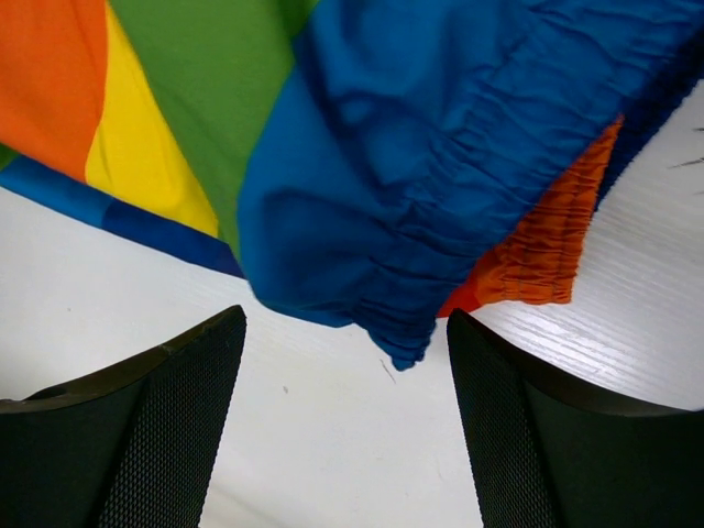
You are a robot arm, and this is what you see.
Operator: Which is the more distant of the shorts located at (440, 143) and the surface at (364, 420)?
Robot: My answer is the surface at (364, 420).
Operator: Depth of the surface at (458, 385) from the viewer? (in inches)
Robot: Approximately 5.3 inches.
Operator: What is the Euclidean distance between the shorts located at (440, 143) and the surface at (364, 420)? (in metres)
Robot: Approximately 0.217 metres.
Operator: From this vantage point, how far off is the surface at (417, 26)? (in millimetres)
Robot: Close to 81 millimetres.
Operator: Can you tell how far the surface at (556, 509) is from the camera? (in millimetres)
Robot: Looks like 72 millimetres.
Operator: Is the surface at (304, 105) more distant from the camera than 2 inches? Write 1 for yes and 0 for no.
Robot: 1
